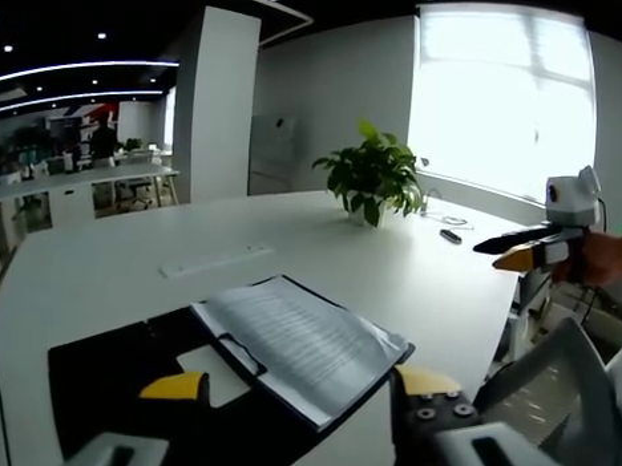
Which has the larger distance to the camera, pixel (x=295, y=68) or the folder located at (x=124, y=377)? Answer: pixel (x=295, y=68)
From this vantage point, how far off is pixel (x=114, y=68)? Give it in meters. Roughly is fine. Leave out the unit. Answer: 3.99
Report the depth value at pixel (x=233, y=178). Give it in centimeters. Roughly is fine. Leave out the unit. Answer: 309
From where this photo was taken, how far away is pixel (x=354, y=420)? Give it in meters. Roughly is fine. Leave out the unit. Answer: 0.27
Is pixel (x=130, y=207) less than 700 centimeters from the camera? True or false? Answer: True.
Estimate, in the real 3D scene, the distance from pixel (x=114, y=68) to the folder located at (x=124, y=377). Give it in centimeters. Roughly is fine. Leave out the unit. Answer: 645
